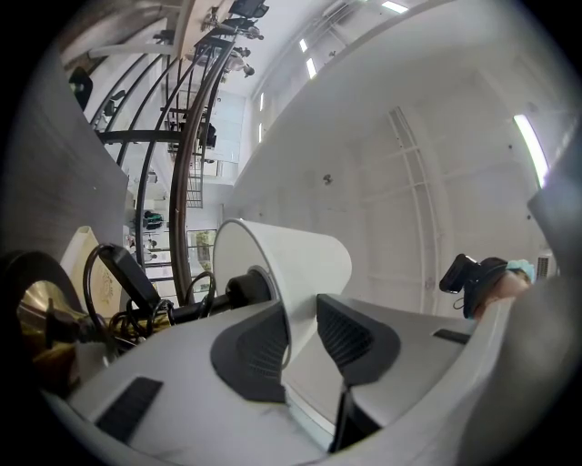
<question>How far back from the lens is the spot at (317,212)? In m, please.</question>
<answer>Depth: 3.309 m.</answer>
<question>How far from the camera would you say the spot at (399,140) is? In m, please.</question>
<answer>The spot at (399,140) sits about 1.555 m away.</answer>
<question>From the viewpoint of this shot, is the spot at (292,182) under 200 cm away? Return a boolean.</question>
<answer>false</answer>
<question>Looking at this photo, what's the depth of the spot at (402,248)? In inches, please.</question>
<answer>About 72.7 in from the camera.</answer>
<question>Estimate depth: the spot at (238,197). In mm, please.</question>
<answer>I'd estimate 4787 mm.</answer>
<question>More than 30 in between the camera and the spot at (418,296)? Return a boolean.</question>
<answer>true</answer>
